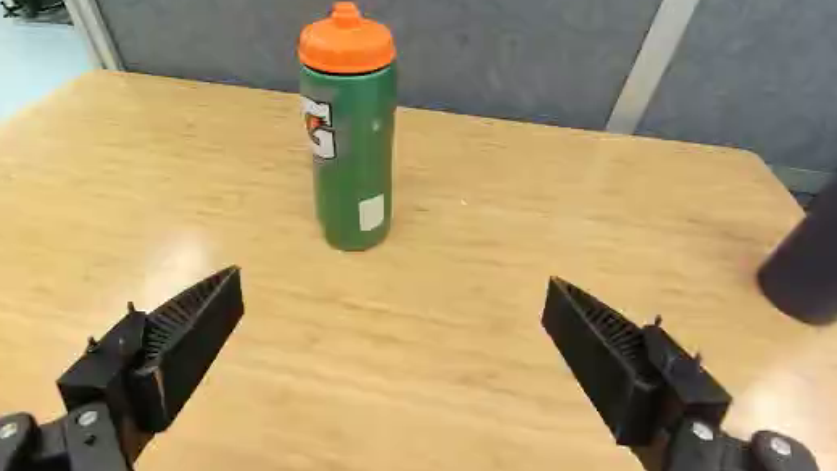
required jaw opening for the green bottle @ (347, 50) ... 6.7cm.
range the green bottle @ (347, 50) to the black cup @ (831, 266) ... 42.8cm.
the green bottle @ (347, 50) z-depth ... 25.9cm.
